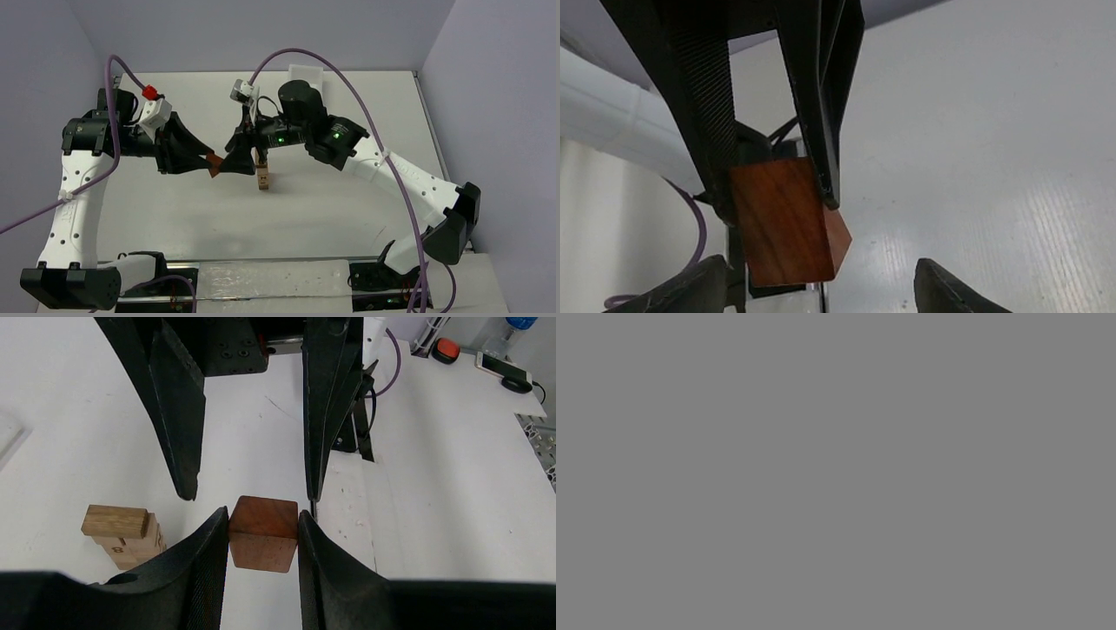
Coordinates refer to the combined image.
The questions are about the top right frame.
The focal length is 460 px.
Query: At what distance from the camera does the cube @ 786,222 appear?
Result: Approximately 6 inches
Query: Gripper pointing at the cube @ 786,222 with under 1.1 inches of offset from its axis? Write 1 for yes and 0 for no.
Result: 1
